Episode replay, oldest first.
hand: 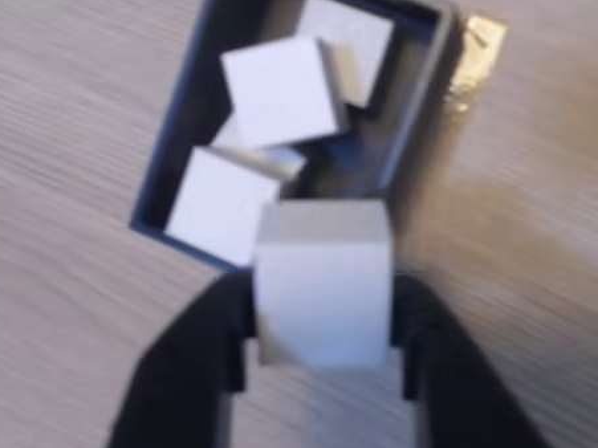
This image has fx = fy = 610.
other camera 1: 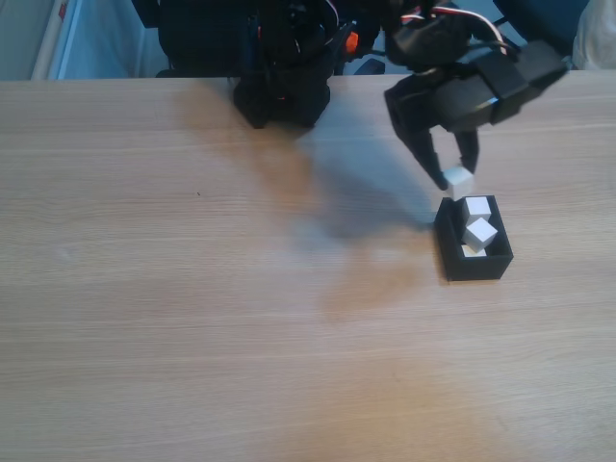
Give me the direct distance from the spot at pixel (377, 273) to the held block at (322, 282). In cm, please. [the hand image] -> Around 1.1 cm.
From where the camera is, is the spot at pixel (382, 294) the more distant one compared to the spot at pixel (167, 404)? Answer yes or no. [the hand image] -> Yes.
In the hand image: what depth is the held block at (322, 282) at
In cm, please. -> Roughly 11.9 cm from the viewpoint.
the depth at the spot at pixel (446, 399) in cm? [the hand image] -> The spot at pixel (446, 399) sits about 9.0 cm away.
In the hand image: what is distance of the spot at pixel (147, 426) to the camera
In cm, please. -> Maybe 8.4 cm.
